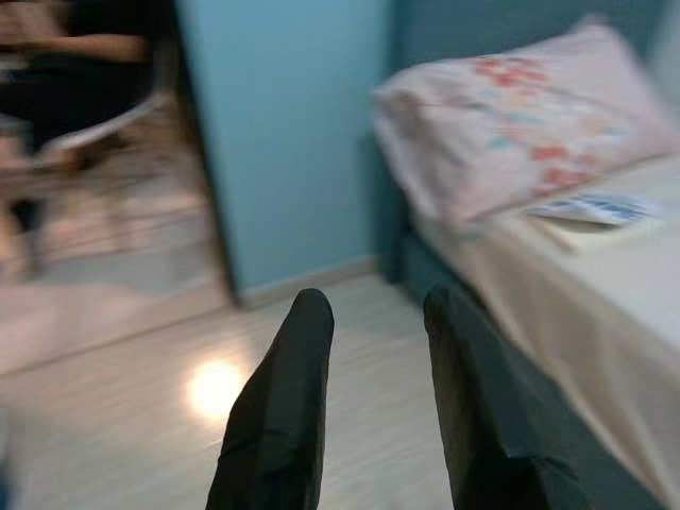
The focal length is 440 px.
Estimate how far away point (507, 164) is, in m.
0.82
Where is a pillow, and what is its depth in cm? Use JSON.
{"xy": [487, 133], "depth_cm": 82.5}
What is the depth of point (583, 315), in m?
0.69
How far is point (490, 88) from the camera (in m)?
0.85
